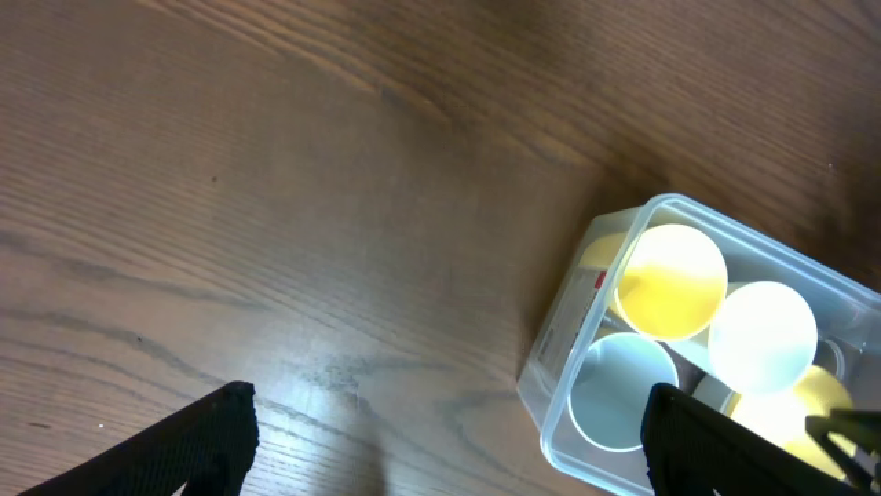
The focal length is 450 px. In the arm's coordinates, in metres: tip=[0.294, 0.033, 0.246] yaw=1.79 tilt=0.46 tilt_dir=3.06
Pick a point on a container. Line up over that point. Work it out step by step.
Container: at (760, 261)
Spot straight below the gripper: (394, 284)
Offset right in the image ≈ 0.253 m
Offset up in the image ≈ 0.024 m
Image right, in the arm's axes = (cos(yaw), sin(yaw)) = (cos(1.79), sin(1.79)) = (-0.217, 0.976)
Image up, in the arm's axes = (-sin(yaw), cos(yaw)) = (-0.976, -0.217)
Move = offset right * image right + offset up * image up = 0.253 * (-0.217, 0.976) + 0.024 * (-0.976, -0.217) = (-0.078, 0.242) m
Goal = tip + move = (0.294, 0.033) + (-0.078, 0.242) = (0.216, 0.275) m
Distance to move = sqrt((-0.078)^2 + 0.242^2) = 0.254 m
Lined up to begin with (within 0.02 m)? 0.254 >= 0.02, so no
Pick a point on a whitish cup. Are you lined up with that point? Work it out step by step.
Whitish cup: at (628, 364)
Spot straight below the gripper: (394, 284)
Offset right in the image ≈ 0.160 m
Offset up in the image ≈ -0.050 m
Image right, in the arm's axes = (cos(yaw), sin(yaw)) = (cos(1.79), sin(1.79)) = (-0.217, 0.976)
Image up, in the arm's axes = (-sin(yaw), cos(yaw)) = (-0.976, -0.217)
Move = offset right * image right + offset up * image up = 0.160 * (-0.217, 0.976) + (-0.050) * (-0.976, -0.217) = (0.014, 0.167) m
Goal = tip + move = (0.294, 0.033) + (0.014, 0.167) = (0.308, 0.200) m
Distance to move = sqrt(0.014^2 + 0.167^2) = 0.168 m
Lined up (within 0.02 m)? 0.168 >= 0.02, so no
